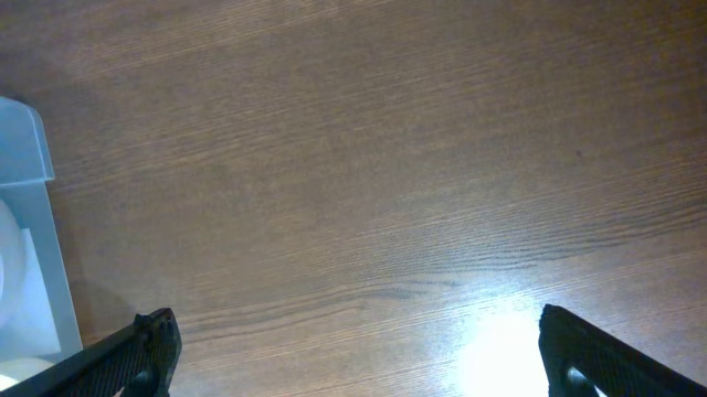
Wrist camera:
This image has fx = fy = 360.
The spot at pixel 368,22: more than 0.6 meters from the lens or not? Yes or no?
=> No
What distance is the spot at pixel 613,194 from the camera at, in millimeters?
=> 338
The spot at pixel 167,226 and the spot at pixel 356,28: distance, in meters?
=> 0.258
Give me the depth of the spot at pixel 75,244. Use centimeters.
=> 34.1
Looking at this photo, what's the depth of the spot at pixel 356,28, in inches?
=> 13.0
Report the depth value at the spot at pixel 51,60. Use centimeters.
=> 33.1
